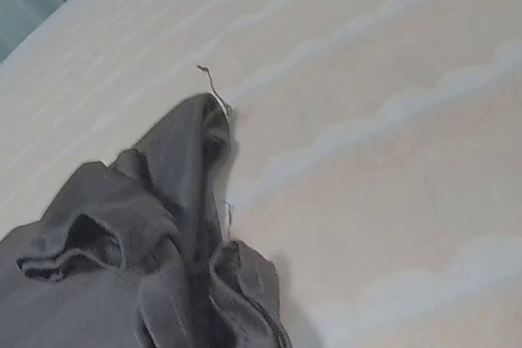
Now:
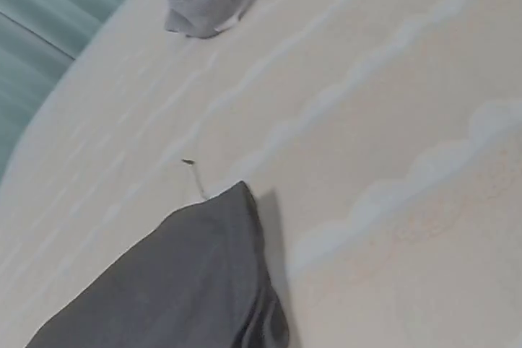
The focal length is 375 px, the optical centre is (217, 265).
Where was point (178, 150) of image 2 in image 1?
[192, 61]
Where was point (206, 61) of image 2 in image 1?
out of view
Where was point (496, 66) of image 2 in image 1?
[520, 17]
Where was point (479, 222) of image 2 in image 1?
[502, 125]
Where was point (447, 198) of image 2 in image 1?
[472, 106]
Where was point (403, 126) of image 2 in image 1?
[431, 50]
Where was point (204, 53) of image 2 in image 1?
out of view
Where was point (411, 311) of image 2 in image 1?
[438, 192]
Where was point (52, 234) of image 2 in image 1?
[28, 147]
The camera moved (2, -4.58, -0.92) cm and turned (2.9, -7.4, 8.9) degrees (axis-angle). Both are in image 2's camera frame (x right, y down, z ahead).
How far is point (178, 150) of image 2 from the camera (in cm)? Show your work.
Match in image 1: (192, 61)
Lens distortion: too large to triangulate
Depth: about 27.2 cm
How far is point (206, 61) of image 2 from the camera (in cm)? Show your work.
Match in image 1: out of view, so can't triangulate
Depth: about 30.5 cm
